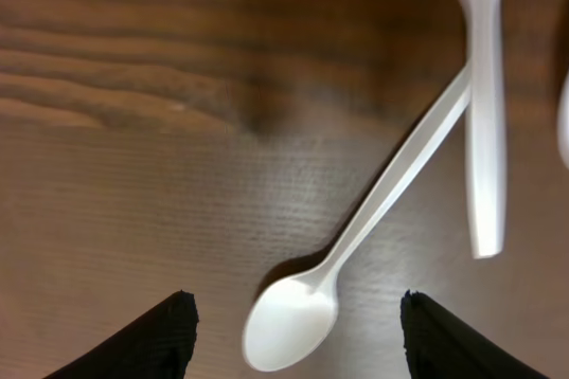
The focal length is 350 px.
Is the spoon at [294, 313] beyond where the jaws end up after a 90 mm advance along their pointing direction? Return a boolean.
false
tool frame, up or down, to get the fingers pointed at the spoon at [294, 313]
down
